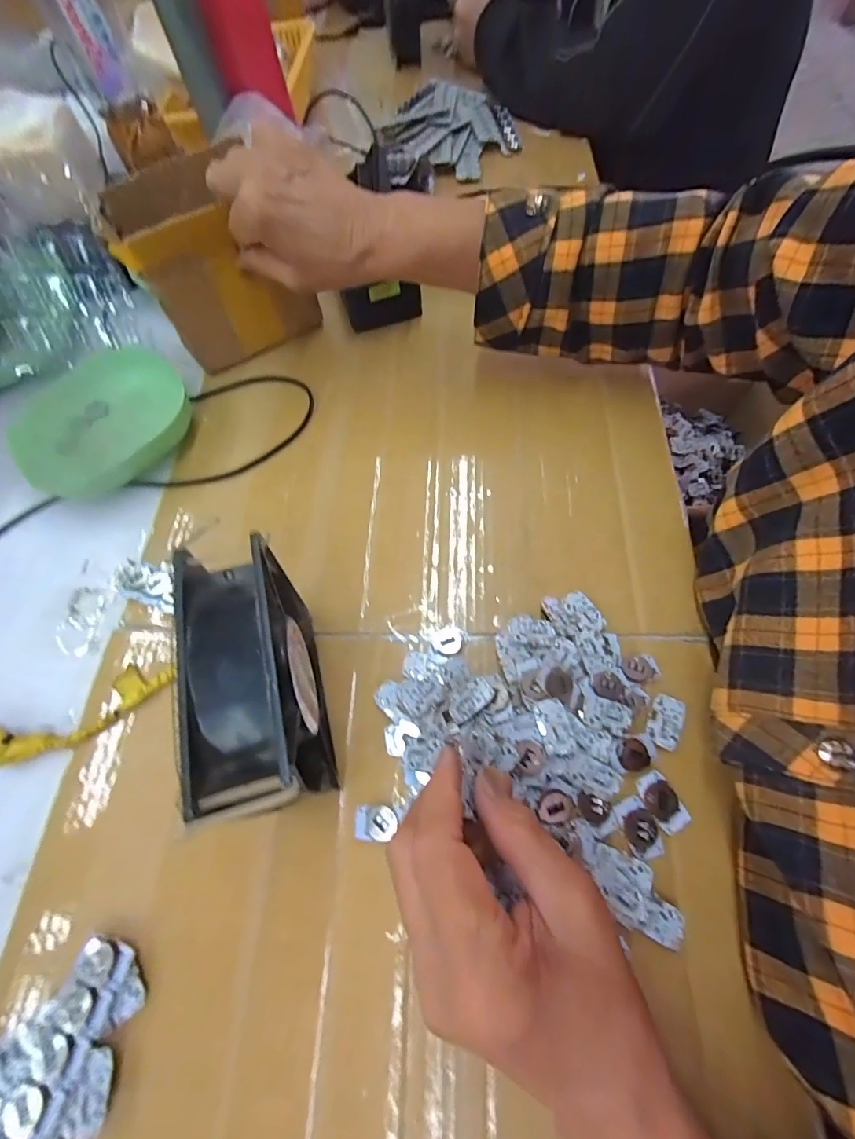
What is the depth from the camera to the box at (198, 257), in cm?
38.2
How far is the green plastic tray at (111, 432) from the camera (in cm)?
38.8
